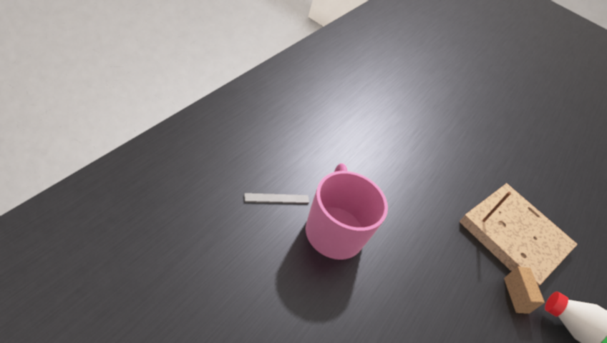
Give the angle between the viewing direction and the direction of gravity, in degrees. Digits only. 43
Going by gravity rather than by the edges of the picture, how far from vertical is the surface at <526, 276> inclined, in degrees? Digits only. 89
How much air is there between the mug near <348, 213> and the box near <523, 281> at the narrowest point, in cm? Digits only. 20.7
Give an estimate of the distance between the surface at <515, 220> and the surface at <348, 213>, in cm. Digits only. 27.0
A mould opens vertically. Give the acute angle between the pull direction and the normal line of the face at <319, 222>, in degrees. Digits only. 87
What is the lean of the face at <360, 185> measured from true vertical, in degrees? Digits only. 2
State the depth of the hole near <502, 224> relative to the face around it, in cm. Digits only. 0.4
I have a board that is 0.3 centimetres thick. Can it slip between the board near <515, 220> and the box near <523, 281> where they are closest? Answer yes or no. Yes.
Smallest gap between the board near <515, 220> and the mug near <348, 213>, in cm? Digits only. 16.4
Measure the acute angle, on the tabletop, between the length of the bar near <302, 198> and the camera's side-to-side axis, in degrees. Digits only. 8
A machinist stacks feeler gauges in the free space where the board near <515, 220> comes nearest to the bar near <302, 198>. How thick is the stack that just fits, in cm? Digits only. 23.9
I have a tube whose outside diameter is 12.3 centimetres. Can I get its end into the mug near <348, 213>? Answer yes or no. No.
